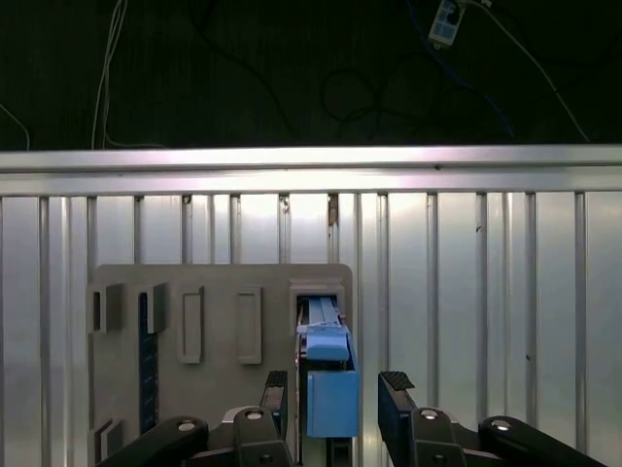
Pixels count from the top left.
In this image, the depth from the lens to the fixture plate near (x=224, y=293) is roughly 305 millimeters.
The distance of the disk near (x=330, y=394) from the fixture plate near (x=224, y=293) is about 171 millimeters.
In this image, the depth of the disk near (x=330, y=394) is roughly 154 millimeters.
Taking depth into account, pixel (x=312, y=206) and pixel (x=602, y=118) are 1245 millimeters apart.
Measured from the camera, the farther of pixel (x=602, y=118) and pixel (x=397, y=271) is pixel (x=602, y=118).
